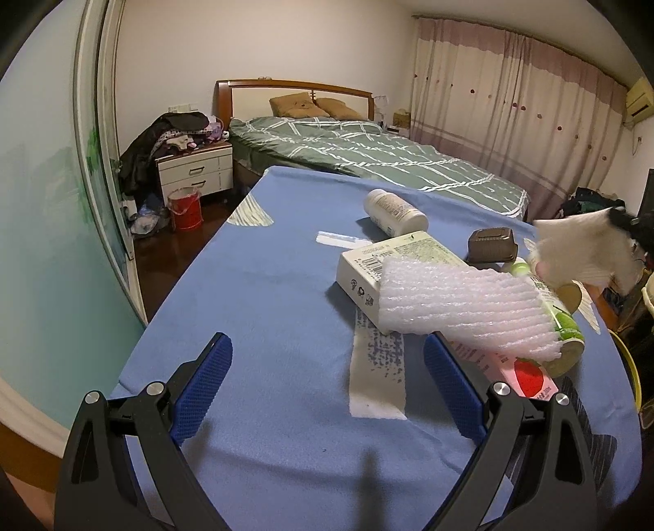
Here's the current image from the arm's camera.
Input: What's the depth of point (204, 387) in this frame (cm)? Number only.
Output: 7.9
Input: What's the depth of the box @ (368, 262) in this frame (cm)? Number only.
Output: 20.7
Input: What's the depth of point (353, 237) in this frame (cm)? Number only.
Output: 29.2
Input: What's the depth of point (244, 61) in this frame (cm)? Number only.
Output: 153.9
